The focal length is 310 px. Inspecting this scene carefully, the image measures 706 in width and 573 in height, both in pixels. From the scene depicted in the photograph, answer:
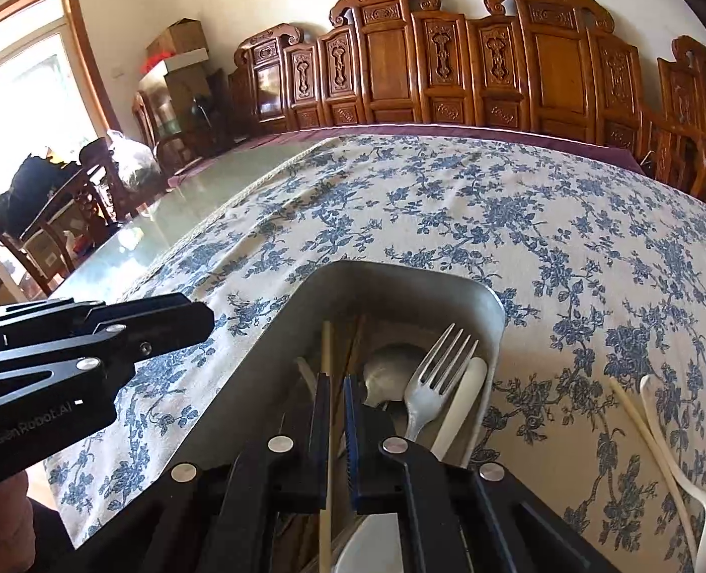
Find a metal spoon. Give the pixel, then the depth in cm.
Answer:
(388, 365), 19.2 cm

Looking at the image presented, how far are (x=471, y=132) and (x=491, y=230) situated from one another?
33.94 inches

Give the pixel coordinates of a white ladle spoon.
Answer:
[690,492]

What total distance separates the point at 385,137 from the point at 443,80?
70.7 centimetres

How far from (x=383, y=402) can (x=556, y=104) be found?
4.000ft

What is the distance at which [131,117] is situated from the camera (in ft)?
4.754

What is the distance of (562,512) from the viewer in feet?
0.334

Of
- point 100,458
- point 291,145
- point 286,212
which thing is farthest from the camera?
point 291,145

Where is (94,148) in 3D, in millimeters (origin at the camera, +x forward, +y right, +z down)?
(782, -967, -558)

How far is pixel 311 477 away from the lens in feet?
0.222

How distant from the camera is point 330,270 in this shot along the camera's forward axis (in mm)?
203

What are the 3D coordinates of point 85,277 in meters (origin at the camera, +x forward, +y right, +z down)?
(0.457, -0.543, -0.030)

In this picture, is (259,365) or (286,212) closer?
(259,365)

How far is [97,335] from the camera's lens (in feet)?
0.251

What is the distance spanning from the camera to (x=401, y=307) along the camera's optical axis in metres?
0.206

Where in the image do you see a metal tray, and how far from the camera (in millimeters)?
(491,311), 159 millimeters

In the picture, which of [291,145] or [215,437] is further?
[291,145]

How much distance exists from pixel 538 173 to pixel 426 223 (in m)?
0.242

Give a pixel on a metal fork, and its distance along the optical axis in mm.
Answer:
(431, 371), 171 mm

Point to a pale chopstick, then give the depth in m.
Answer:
[326, 361], 0.192 m

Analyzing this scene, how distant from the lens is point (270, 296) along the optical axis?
0.277 metres

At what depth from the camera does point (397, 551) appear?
9.9cm
